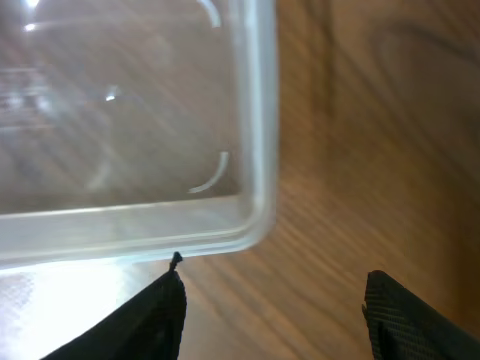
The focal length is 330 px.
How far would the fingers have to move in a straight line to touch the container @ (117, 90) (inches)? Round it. 8
